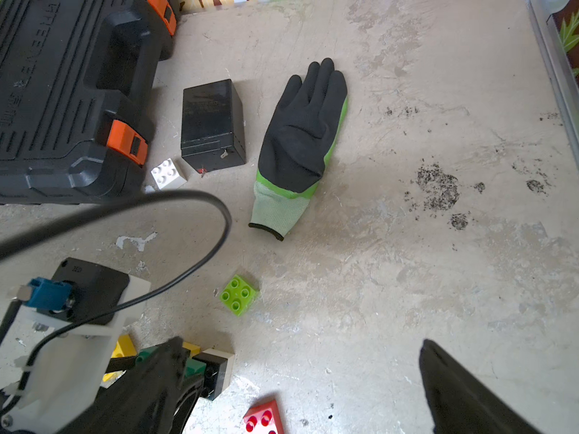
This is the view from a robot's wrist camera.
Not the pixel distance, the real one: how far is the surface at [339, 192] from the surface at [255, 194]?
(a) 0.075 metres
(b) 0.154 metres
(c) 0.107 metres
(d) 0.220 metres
c
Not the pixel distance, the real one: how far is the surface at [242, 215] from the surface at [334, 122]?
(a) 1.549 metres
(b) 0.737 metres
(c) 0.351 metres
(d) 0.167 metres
d
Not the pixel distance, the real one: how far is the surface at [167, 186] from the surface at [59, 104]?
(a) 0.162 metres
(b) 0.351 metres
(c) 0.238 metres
a
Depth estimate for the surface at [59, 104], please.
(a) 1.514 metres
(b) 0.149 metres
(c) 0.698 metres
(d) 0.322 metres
d
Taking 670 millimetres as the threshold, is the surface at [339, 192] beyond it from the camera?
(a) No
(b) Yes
a
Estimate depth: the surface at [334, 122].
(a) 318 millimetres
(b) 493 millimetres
a
